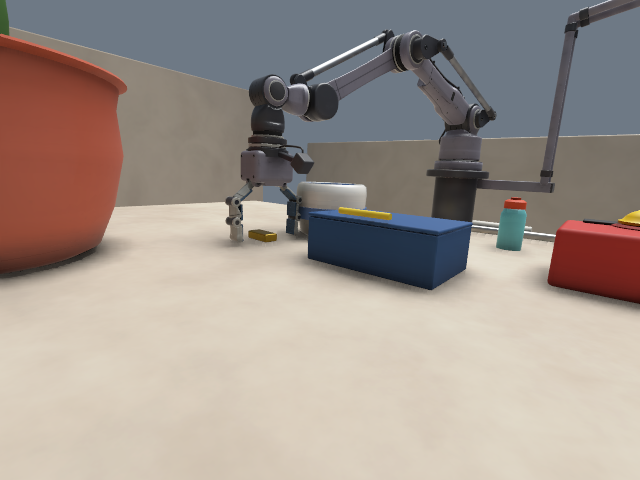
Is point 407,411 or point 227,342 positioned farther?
point 227,342

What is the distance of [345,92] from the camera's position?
2.173ft

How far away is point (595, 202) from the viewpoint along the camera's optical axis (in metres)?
2.294

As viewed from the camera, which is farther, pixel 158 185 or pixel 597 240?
pixel 158 185

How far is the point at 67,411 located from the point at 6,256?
0.873 ft

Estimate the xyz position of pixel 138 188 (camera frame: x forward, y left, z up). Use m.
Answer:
(2.534, 1.366, 0.388)

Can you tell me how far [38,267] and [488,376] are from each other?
18.16 inches

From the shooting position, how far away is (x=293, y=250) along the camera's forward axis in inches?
20.37

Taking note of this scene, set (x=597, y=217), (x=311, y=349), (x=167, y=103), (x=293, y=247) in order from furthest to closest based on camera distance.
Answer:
(x=167, y=103)
(x=597, y=217)
(x=293, y=247)
(x=311, y=349)

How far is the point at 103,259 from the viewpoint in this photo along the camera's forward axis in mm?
425

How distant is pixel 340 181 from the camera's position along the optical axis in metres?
3.628

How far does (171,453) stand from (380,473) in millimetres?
88

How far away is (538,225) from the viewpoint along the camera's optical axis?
2522 mm

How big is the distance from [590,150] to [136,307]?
2.889 metres

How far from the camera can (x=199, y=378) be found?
0.195 m

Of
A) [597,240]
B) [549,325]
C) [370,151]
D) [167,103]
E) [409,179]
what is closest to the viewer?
[549,325]

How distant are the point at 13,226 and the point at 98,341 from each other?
0.643 feet

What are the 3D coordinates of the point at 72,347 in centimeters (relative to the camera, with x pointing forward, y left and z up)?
(22.1, 16.3, -7.1)

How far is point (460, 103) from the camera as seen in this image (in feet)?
2.859

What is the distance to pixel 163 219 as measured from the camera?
0.757 meters

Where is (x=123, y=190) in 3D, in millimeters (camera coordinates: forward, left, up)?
(2457, 1434, 361)

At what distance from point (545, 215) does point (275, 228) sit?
8.228 ft
